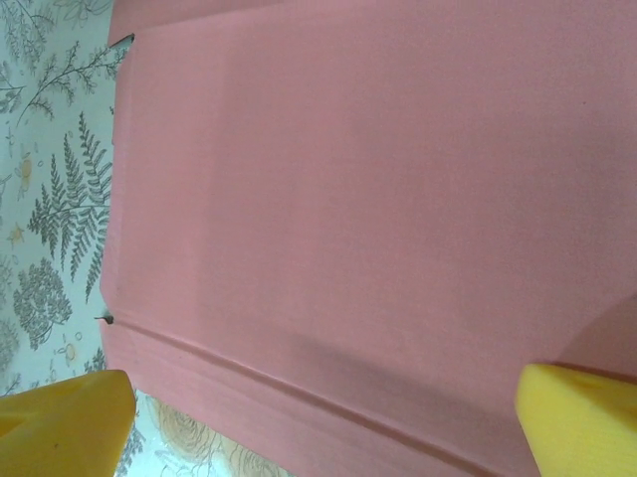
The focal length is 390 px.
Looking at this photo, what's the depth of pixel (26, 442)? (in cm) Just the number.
6.2

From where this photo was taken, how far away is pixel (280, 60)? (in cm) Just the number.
13.6

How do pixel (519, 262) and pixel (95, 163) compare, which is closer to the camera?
pixel (519, 262)

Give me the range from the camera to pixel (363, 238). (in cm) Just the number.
11.9

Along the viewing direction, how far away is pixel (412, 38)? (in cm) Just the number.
11.1

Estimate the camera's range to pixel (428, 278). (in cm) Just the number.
10.8

